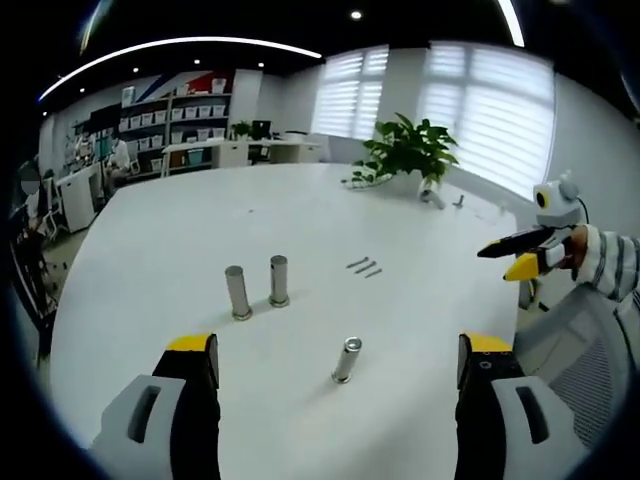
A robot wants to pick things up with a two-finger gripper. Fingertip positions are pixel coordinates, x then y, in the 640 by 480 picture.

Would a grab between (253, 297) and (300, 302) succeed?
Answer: No

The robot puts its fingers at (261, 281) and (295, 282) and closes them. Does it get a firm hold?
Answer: Yes

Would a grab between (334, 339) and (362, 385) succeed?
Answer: Yes

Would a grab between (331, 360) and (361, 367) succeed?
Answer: Yes

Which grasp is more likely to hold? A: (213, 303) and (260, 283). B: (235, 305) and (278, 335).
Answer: A

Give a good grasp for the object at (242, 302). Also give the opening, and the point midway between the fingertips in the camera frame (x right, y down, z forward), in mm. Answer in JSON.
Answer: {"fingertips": [[219, 295], [255, 290]], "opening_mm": 41, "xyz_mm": [-106, 52, 211]}

